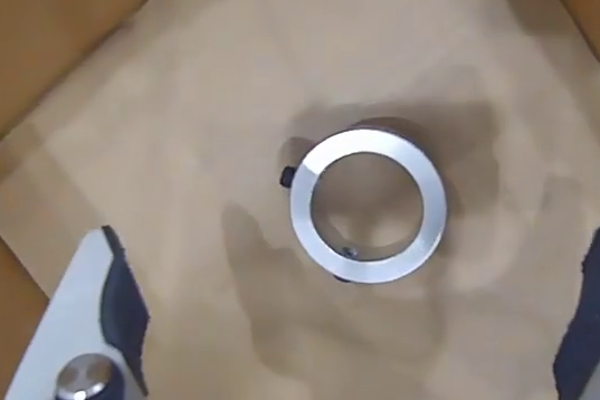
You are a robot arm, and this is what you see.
The round metal flange located at (363,141): how wide (centimetres)?
5 cm

